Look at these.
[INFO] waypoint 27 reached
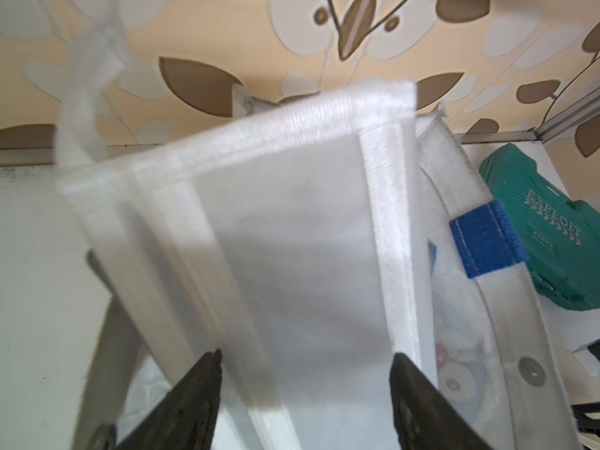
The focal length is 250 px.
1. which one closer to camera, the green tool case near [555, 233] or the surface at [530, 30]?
the surface at [530, 30]
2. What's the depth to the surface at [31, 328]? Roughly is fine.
0.27 metres
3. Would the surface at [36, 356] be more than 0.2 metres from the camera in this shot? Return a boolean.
true
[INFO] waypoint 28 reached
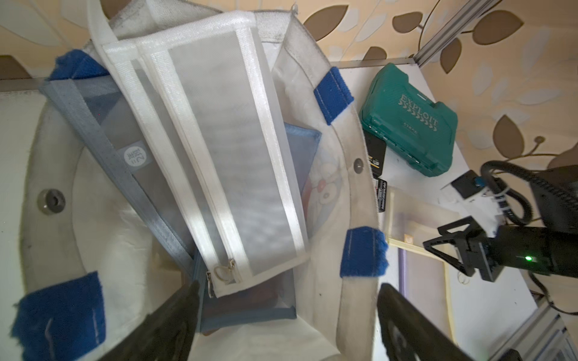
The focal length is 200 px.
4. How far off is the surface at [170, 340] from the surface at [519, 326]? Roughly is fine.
0.75 metres
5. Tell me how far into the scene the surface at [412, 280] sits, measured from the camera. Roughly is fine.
0.42 metres
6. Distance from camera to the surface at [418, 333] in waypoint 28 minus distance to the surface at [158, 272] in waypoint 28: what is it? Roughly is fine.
-0.14 metres
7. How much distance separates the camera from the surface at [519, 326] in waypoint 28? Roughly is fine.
0.47 metres
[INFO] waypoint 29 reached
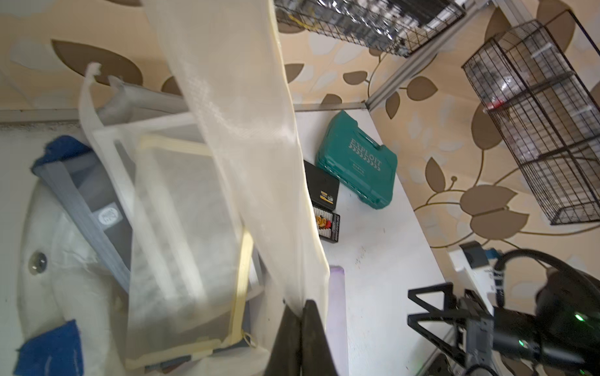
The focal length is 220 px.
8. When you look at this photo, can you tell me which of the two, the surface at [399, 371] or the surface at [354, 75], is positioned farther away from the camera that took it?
the surface at [354, 75]
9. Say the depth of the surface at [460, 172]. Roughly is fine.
0.65 metres
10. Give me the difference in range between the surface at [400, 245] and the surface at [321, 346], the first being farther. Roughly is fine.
0.57 metres
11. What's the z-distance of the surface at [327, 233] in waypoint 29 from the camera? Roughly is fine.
0.52 metres
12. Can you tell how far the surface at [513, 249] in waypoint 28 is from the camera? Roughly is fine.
0.29 metres
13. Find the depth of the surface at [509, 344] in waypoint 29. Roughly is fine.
0.29 metres
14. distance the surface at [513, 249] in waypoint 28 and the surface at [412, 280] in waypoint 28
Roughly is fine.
0.17 metres
